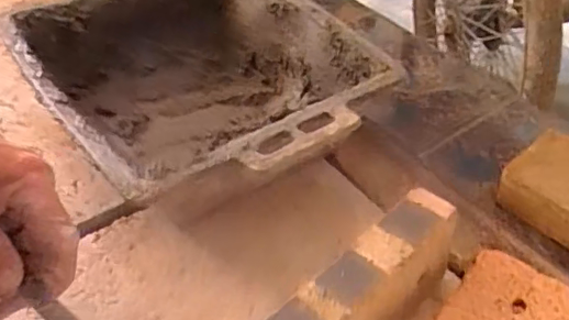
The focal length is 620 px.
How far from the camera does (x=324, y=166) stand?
0.809m

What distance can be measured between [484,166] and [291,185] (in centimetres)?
24.8

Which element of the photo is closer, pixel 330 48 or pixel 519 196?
pixel 519 196

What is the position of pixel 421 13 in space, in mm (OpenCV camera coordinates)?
(368, -393, 1627)

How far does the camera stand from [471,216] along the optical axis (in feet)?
2.312

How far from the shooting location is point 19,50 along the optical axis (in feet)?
2.516

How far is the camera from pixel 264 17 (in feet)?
2.928

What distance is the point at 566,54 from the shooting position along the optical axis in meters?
1.909

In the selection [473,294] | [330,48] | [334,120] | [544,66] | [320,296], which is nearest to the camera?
[320,296]

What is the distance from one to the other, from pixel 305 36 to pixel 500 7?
649 millimetres

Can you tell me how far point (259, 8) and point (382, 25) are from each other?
0.722 ft

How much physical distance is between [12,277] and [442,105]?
0.618 m

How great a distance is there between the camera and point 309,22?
81.6 cm

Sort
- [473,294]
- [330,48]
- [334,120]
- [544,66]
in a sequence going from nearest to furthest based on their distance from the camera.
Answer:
[473,294] → [334,120] → [330,48] → [544,66]

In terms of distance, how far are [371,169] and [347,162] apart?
1.30 inches

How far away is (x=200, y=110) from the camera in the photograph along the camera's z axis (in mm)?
864

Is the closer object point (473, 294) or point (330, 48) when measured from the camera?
point (473, 294)

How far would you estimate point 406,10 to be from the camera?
201.1cm

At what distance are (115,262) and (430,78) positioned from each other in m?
0.502

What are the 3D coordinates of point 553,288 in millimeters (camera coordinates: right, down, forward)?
(258, 124, 574)

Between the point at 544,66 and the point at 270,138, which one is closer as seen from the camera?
the point at 270,138

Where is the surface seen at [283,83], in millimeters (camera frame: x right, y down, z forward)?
(0, -109, 874)

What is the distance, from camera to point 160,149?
833mm
